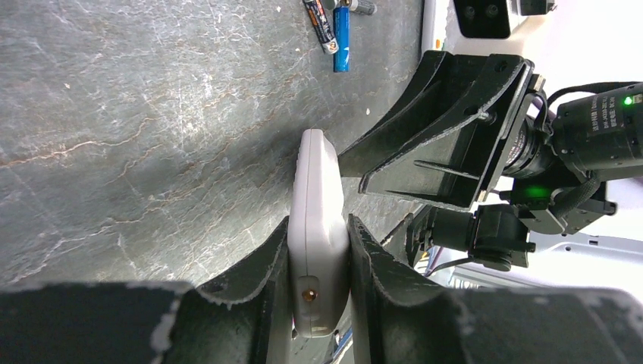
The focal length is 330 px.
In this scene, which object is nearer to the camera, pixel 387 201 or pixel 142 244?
pixel 142 244

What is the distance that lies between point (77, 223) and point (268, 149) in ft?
0.332

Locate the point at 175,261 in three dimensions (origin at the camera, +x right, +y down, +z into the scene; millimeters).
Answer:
(-70, 37, 151)

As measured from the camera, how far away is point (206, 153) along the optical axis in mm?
157

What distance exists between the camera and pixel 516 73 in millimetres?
191

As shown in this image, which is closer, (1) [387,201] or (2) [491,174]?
(2) [491,174]

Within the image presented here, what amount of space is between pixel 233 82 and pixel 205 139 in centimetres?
3.3

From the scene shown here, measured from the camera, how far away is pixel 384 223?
0.376 metres

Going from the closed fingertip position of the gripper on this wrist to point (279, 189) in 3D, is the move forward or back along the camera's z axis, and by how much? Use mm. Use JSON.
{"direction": "forward", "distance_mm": 58}

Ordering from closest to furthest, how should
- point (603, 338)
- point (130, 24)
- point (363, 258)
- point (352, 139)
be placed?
point (603, 338) → point (363, 258) → point (130, 24) → point (352, 139)

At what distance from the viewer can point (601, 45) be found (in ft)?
1.939

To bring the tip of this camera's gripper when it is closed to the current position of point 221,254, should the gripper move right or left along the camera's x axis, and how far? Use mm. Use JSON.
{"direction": "left", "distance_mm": 54}

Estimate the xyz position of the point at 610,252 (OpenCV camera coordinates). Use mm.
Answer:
(338, 84, 384)

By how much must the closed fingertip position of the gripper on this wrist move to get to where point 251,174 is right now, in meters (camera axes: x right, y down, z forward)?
(-0.040, -0.024, 0.036)

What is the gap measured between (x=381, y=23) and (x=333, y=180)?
0.707 ft

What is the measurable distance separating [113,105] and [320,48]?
14.2 centimetres

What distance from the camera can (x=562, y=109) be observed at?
24.9 cm

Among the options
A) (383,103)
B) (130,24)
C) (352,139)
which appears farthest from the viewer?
(383,103)

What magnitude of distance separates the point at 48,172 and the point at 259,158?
99 mm

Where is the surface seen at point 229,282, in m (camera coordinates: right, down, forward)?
(-0.023, 0.024, 0.078)

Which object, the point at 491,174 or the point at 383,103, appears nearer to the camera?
the point at 491,174

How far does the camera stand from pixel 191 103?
14.6cm

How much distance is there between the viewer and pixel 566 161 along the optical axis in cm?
25.0

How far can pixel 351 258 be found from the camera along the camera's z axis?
114 millimetres

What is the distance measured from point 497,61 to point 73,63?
212mm

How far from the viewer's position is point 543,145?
10.27 inches

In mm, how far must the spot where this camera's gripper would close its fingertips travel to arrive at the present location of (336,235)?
42
